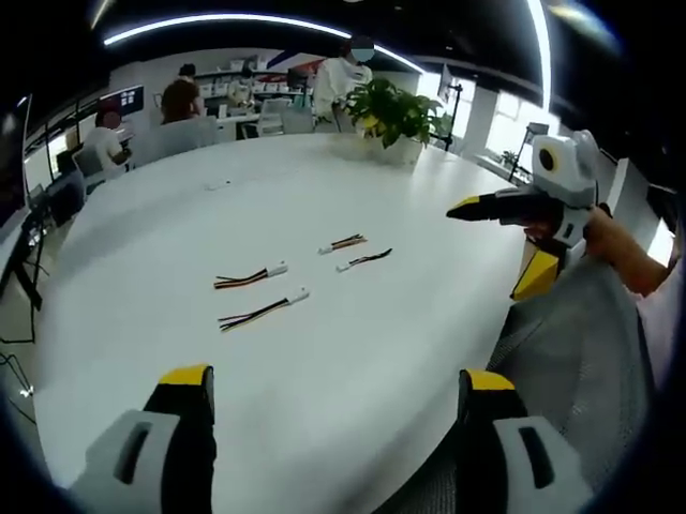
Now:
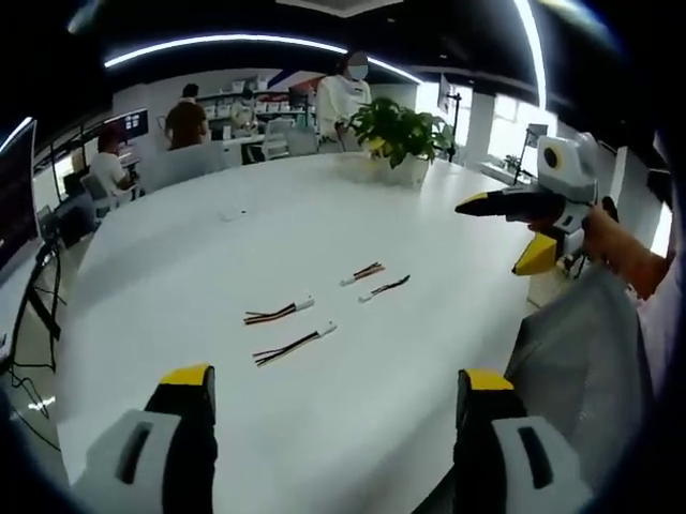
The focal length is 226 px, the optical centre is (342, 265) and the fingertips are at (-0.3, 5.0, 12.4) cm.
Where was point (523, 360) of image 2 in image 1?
[514, 348]
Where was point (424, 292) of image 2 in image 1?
[408, 269]
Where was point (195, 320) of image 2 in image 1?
[168, 286]
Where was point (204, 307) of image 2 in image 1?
[178, 273]
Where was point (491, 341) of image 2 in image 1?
[480, 328]
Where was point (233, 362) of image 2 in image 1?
[199, 327]
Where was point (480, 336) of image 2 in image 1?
[469, 323]
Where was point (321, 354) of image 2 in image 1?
[289, 322]
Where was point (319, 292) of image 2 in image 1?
[294, 258]
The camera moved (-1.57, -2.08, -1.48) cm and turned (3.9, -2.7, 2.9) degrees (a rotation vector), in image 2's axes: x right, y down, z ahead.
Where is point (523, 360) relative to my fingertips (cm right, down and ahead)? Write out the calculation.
In image 1: (514, 348)
Lens distortion: too large to triangulate
Estimated depth ≈ 20.5 cm
Right of the camera ≈ 23.9 cm
Down from the camera ≈ 12.5 cm
Offset = (right, down, depth) − fingertips = (23.9, 12.5, 20.5) − (-0.3, 5.0, 12.4) = (24.2, 7.5, 8.1) cm
Between the fingers? no
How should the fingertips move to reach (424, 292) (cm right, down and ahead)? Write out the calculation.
In image 1: (408, 269)
Lens distortion: too large to triangulate
Estimated depth ≈ 31.3 cm
Right of the camera ≈ 12.1 cm
Down from the camera ≈ 4.0 cm
Offset = (right, down, depth) − fingertips = (12.1, 4.0, 31.3) − (-0.3, 5.0, 12.4) = (12.4, -1.0, 18.9) cm
Between the fingers? no
